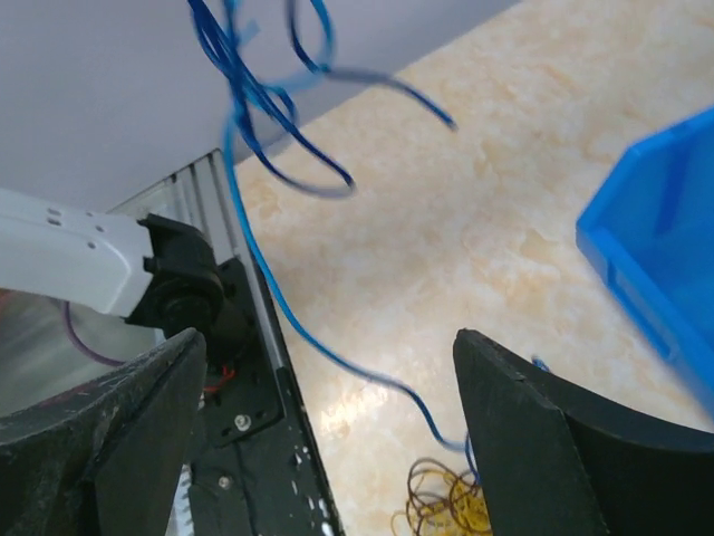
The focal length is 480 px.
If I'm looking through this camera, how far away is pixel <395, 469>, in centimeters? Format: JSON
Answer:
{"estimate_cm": 36.6}
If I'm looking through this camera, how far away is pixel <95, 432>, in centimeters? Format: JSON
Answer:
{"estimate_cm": 7.8}
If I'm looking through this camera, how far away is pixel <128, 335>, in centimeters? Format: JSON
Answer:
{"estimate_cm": 53.7}
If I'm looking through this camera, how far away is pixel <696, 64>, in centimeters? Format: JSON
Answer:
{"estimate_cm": 46.6}
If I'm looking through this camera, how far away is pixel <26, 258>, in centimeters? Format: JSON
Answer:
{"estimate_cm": 30.3}
